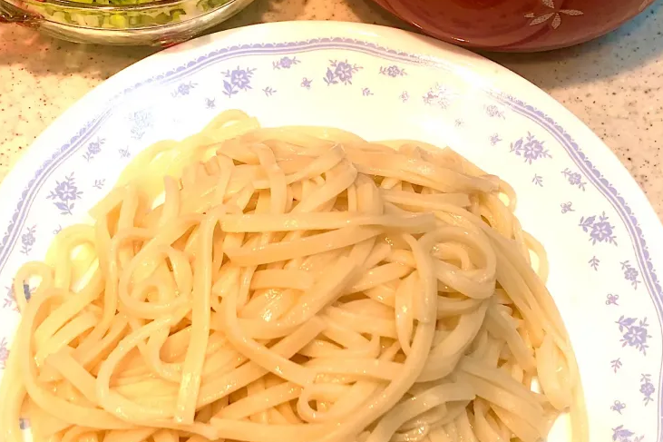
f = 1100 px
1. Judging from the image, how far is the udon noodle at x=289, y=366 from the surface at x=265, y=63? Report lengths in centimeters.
10.8 cm
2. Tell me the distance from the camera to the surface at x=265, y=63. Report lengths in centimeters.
36.2 cm
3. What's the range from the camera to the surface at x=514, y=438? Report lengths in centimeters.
31.9 cm
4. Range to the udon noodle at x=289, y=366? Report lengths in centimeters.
30.8 cm
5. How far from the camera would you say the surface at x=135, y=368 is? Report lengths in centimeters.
31.8 cm
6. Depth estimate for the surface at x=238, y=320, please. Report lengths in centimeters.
31.1 cm
